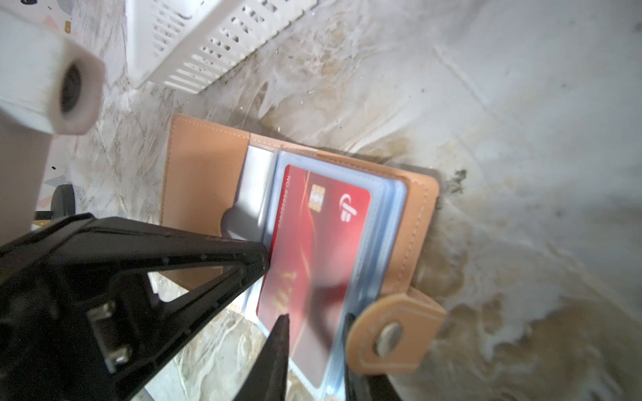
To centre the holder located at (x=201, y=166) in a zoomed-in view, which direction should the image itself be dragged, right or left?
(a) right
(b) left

a

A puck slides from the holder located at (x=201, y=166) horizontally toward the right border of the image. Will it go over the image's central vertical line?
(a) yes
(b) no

a

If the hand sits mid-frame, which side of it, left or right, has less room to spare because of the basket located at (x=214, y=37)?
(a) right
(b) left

b

